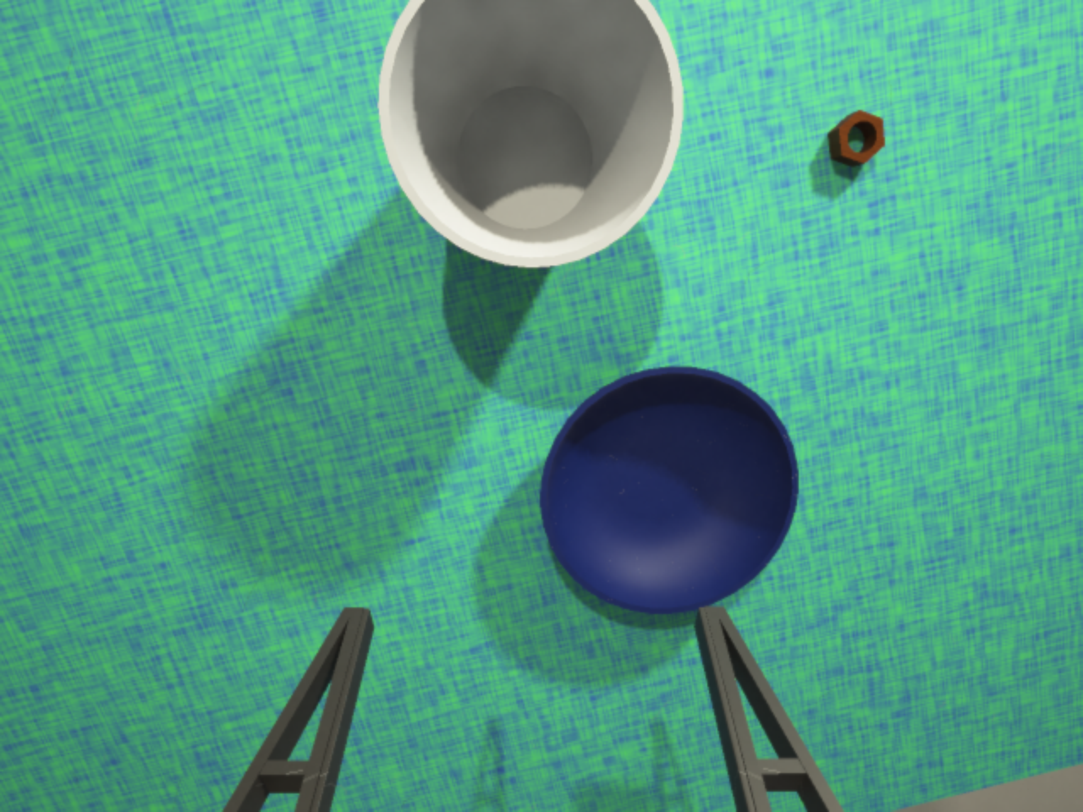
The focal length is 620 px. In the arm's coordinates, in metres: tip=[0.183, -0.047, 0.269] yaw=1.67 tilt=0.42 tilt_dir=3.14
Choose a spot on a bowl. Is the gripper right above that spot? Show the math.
Bowl: pixel (669, 489)
Where the gripper would land: (519, 414)
Gap right in the image ≈ 0.074 m
Gap up in the image ≈ -0.037 m
Image right, in the arm's axes = (cos(yaw), sin(yaw)) = (cos(1.67), sin(1.67)) = (-0.099, 0.995)
Image up, in the arm's axes = (-sin(yaw), cos(yaw)) = (-0.995, -0.099)
Move = gap right × image right + gap up × image up = 0.074 × (-0.099, 0.995) + (-0.037) × (-0.995, -0.099) = (0.029, 0.077) m
New position = tip + move = (0.183, -0.047) + (0.029, 0.077) = (0.212, 0.030) m
Length of the move = √(0.029² + 0.077²) = 0.082 m
Lined up (within 0.02 m)? 0.082 ≥ 0.02, so no
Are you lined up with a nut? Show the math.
Nut: pixel (868, 132)
Where the gripper would land: (519, 414)
Gap right in the image ≈ 0.153 m
Gap up in the image ≈ 0.126 m
Image right, in the arm's axes = (cos(yaw), sin(yaw)) = (cos(1.67), sin(1.67)) = (-0.099, 0.995)
Image up, in the arm's axes = (-sin(yaw), cos(yaw)) = (-0.995, -0.099)
Move = gap right × image right + gap up × image up = 0.153 × (-0.099, 0.995) + 0.126 × (-0.995, -0.099) = (-0.141, 0.140) m
New position = tip + move = (0.183, -0.047) + (-0.141, 0.140) = (0.042, 0.093) m
Length of the move = √((-0.141)² + 0.140²) = 0.199 m
Lined up (within 0.02 m)? 0.199 ≥ 0.02, so no
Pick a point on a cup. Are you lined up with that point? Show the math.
Cup: pixel (530, 120)
Where the gripper would land: (519, 414)
Gap right in the image ≈ 0.006 m
Gap up in the image ≈ 0.129 m
Image right, in the arm's axes = (cos(yaw), sin(yaw)) = (cos(1.67), sin(1.67)) = (-0.099, 0.995)
Image up, in the arm's axes = (-sin(yaw), cos(yaw)) = (-0.995, -0.099)
Move = gap right × image right + gap up × image up = 0.006 × (-0.099, 0.995) + 0.129 × (-0.995, -0.099) = (-0.129, -0.007) m
New position = tip + move = (0.183, -0.047) + (-0.129, -0.007) = (0.054, -0.054) m
Length of the move = √((-0.129)² + (-0.007)²) = 0.129 m
Lined up (within 0.02 m)? 0.129 ≥ 0.02, so no
